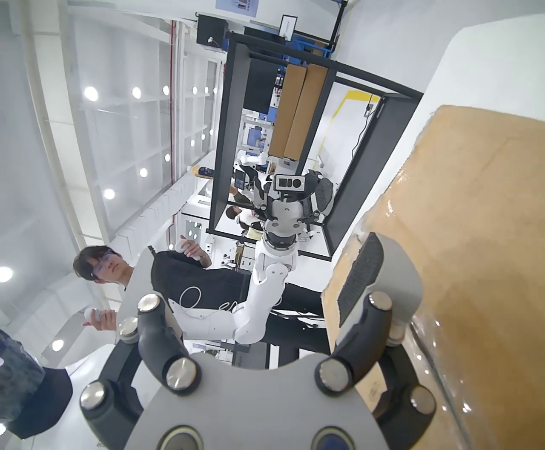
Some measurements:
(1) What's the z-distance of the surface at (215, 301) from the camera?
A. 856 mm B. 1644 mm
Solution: A.
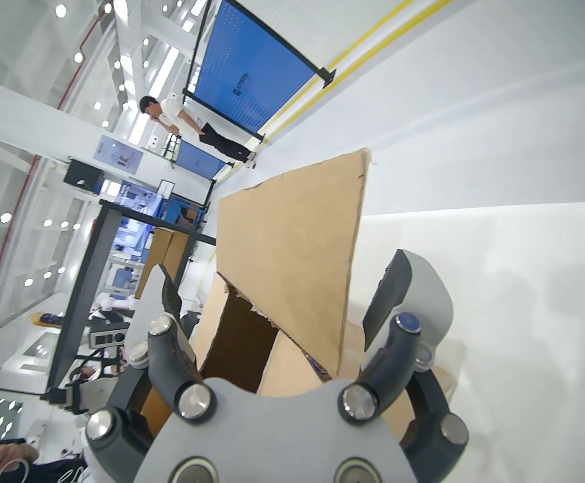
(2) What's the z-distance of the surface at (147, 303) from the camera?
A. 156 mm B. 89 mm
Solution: B.
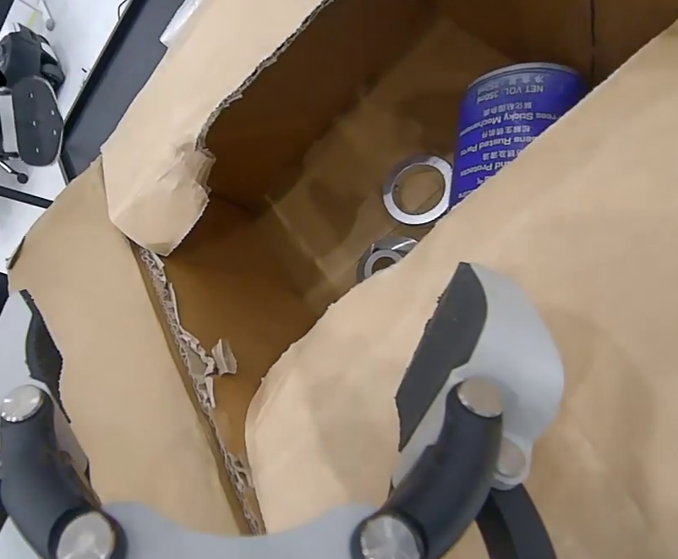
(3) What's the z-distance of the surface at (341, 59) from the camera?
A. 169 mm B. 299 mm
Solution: B.
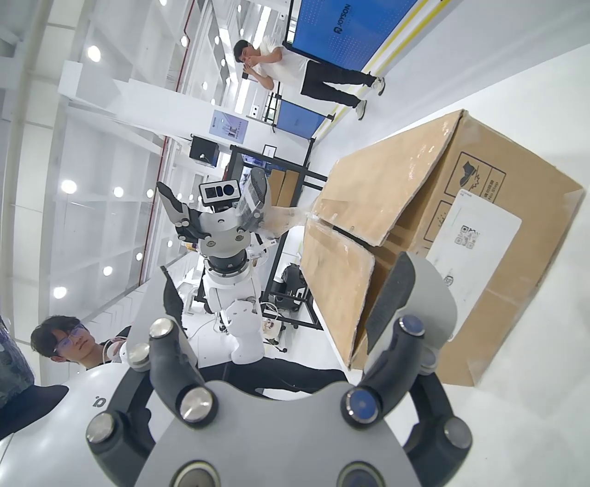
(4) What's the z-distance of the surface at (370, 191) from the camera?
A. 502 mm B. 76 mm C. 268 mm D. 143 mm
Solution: C.
